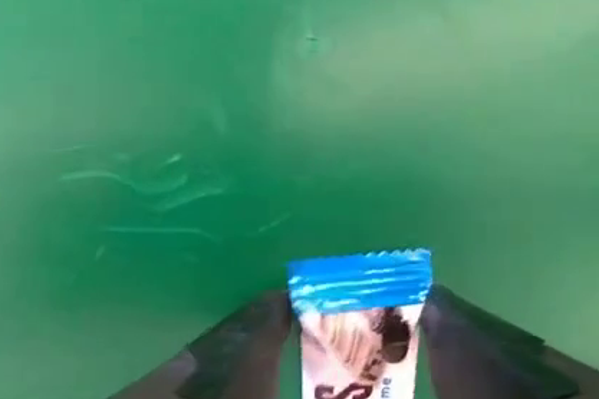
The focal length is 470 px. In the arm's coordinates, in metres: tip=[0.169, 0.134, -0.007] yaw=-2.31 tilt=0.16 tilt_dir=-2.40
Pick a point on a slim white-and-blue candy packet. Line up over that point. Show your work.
Slim white-and-blue candy packet: pixel (354, 371)
Spot straight below the gripper: (354, 306)
Gap right in the image ≈ -0.004 m
Gap up in the image ≈ -0.005 m
Image right, in the arm's axes = (cos(yaw), sin(yaw)) = (cos(-2.31), sin(-2.31)) = (-0.674, -0.739)
Image up, in the arm's axes = (-sin(yaw), cos(yaw)) = (0.739, -0.674)
Move = gap right × image right + gap up × image up = -0.004 × (-0.674, -0.739) + (-0.005) × (0.739, -0.674) = (-0.001, 0.006) m
Target = tip + move = (0.169, 0.134) + (-0.001, 0.006) = (0.168, 0.140) m
Distance to move = √((-0.001)² + 0.006²) = 0.006 m
Already lined up (within 0.02 m)? 0.006 < 0.02, so yes
